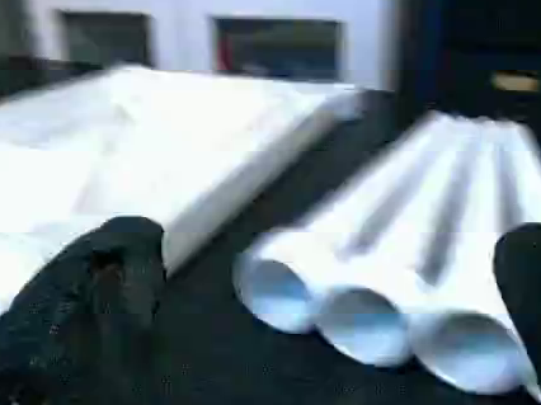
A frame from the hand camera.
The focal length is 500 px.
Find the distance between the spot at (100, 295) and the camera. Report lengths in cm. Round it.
8 cm
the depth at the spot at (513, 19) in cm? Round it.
85 cm
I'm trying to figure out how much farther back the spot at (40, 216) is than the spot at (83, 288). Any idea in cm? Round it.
35 cm
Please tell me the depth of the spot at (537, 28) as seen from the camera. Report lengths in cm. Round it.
84 cm
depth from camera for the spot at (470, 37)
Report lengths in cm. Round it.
88 cm
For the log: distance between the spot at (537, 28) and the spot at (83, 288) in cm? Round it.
96 cm
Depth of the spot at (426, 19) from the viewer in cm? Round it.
90 cm
